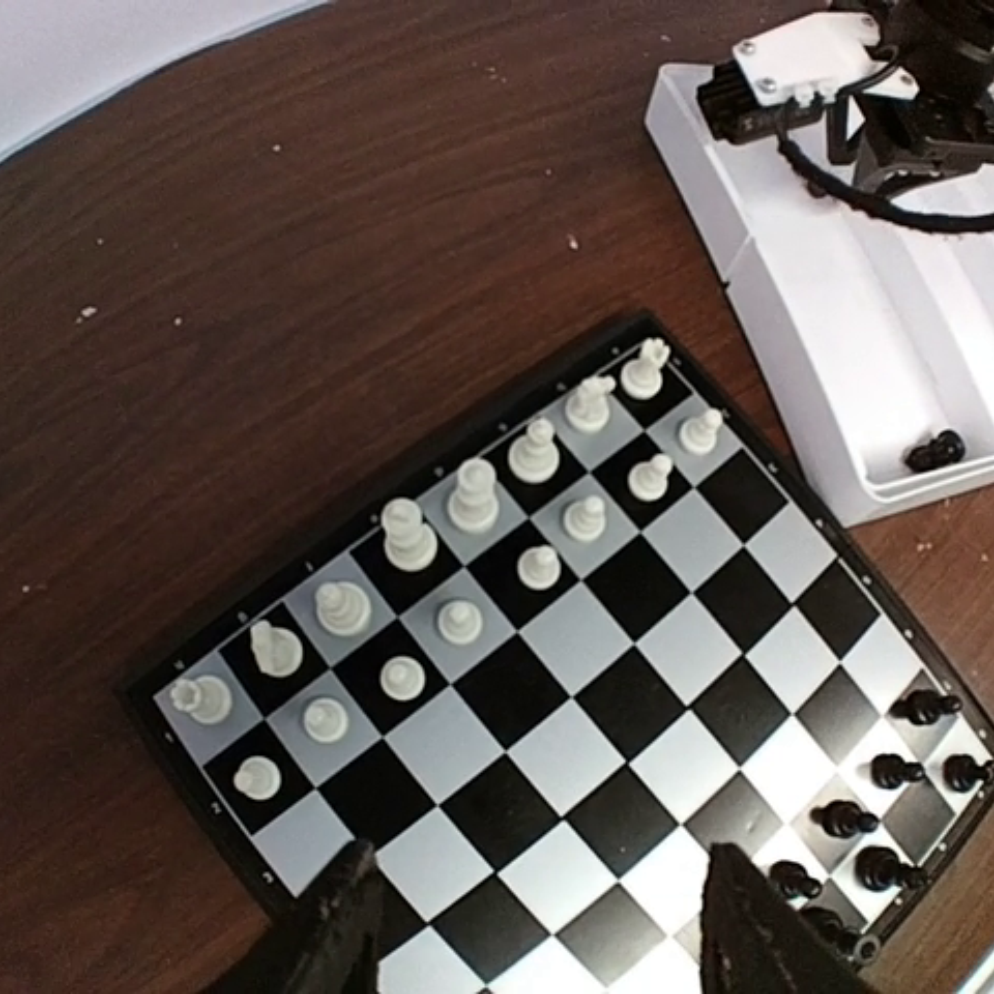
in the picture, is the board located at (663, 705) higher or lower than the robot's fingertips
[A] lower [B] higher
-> B
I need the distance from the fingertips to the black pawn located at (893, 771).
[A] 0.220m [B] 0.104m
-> A
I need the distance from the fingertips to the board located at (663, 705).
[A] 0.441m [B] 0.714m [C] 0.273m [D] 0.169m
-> D
